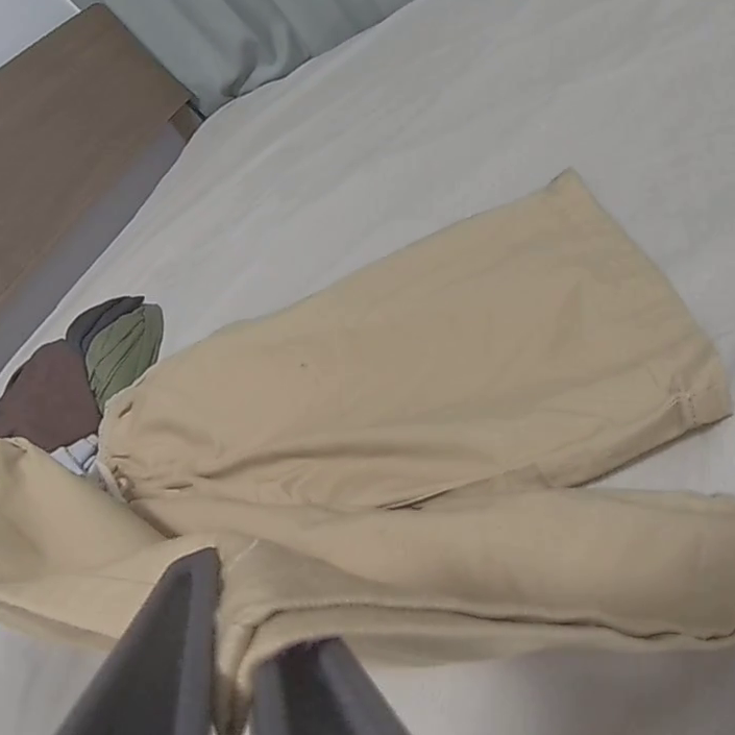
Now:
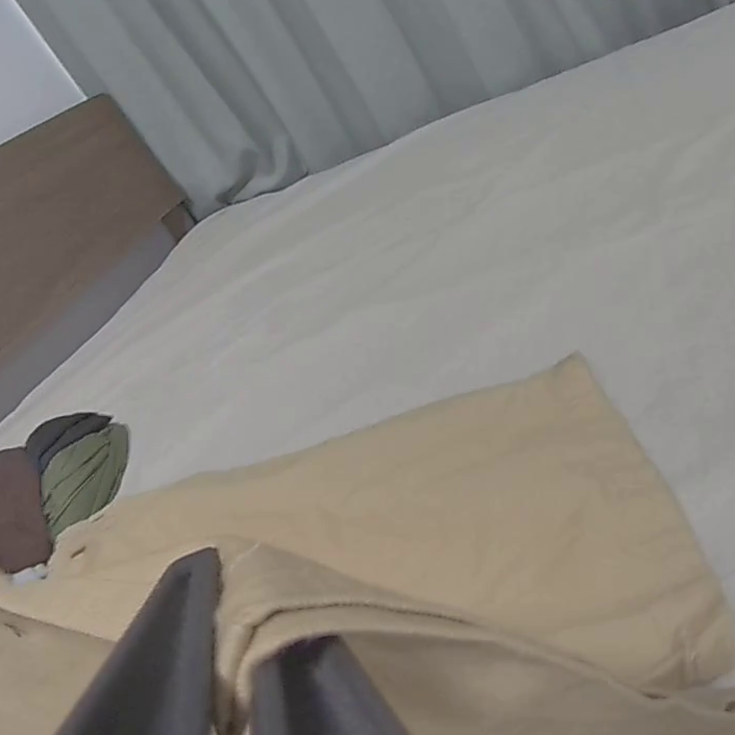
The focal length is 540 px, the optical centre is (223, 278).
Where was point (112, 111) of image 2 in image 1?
[107, 19]
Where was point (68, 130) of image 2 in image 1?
[66, 44]
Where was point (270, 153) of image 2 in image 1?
[270, 42]
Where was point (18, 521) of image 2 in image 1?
[67, 400]
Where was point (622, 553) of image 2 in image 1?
[618, 323]
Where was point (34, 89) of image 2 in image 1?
[27, 8]
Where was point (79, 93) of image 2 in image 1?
[73, 6]
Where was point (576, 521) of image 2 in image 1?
[573, 303]
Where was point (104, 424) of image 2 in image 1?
[137, 304]
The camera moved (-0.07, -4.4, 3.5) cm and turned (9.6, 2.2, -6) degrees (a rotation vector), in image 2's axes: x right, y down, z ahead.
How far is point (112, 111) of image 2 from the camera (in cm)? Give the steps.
Match in image 1: (107, 19)
Lens distortion: too large to triangulate
Depth by eye ≈ 146.3 cm
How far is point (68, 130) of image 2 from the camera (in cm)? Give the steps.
Match in image 1: (66, 44)
Lens distortion: too large to triangulate
Depth by eye ≈ 136.1 cm
